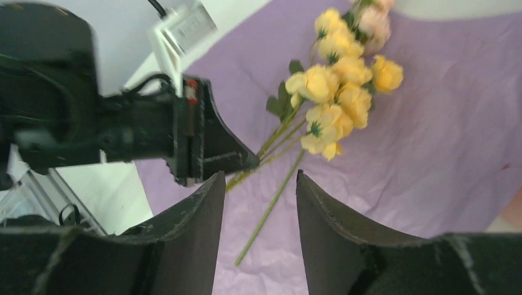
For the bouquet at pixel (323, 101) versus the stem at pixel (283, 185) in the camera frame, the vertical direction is up.
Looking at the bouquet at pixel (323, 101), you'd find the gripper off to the left in this shot.
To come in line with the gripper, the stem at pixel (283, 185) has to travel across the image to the left.
